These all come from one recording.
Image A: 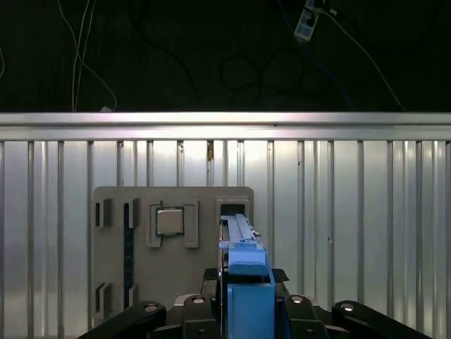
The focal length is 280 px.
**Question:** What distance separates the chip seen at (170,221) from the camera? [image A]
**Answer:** 34.9 centimetres or so.

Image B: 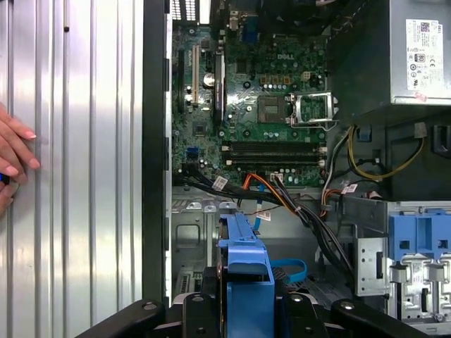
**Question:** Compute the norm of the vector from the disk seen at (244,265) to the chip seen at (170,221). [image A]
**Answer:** Roughly 23.4 centimetres.

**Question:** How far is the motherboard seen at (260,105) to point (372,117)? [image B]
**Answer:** Roughly 15.6 centimetres in a straight line.

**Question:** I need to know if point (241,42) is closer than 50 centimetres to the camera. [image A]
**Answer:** No.

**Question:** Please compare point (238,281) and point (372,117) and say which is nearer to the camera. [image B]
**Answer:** point (238,281)

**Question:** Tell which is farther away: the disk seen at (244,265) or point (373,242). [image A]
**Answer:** Point (373,242), I'd say.

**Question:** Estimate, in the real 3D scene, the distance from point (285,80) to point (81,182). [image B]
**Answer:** It's about 35.3 centimetres.

